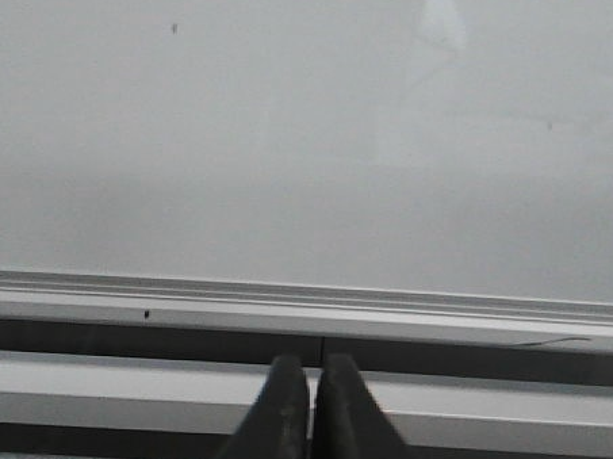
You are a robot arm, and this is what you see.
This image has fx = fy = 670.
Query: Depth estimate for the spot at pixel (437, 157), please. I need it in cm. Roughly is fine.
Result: Around 22 cm.
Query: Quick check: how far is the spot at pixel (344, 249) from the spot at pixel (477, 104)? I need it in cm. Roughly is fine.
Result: Around 7 cm.
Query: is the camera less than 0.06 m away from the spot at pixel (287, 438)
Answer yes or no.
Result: No.
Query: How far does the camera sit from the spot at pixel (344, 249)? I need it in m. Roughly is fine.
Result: Around 0.25 m.
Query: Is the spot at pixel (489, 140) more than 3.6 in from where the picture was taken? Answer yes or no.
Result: Yes.
